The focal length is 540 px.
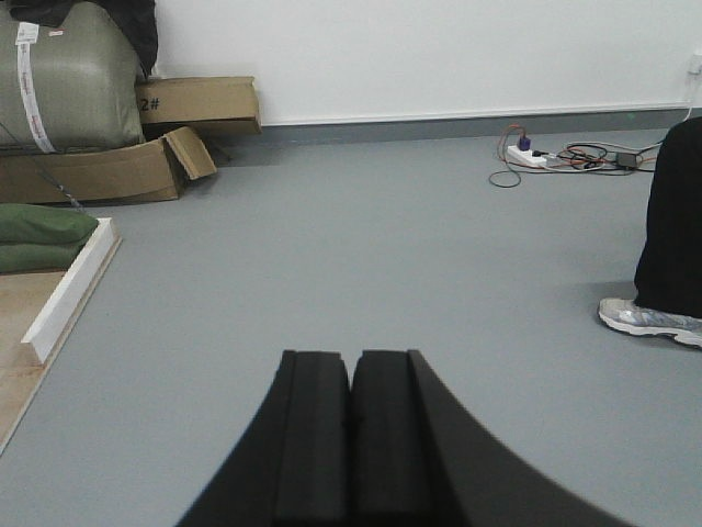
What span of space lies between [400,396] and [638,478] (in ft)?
4.049

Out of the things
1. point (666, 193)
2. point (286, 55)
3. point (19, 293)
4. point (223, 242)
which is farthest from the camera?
point (286, 55)

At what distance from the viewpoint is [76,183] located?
2134mm

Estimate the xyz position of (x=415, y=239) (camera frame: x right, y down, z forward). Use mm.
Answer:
(230, -20, 1929)

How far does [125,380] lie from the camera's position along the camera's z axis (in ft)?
4.512

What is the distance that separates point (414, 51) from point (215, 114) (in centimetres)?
95.2

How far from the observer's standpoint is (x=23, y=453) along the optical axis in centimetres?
119.4

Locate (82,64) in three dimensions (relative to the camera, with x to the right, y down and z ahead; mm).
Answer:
(-980, -666, 2015)

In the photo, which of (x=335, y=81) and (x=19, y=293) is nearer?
(x=19, y=293)

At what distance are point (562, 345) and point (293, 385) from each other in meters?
1.475

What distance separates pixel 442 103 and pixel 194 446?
2.026m

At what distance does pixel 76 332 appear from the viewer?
5.060 feet

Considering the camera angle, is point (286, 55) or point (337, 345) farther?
point (286, 55)

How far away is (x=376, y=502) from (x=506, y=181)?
2355 millimetres

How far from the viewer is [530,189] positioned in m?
2.249

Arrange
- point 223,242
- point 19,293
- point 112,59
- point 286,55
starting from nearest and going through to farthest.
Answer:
point 19,293 → point 223,242 → point 112,59 → point 286,55

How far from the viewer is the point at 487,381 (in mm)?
1344

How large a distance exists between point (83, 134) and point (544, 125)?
6.893 ft

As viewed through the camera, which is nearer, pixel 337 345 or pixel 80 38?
pixel 337 345

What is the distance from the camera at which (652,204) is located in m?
1.365

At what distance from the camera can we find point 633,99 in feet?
8.973

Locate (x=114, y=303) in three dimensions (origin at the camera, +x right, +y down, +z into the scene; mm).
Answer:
(-709, 175, 1650)

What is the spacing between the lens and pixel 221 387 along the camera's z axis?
4.428 ft
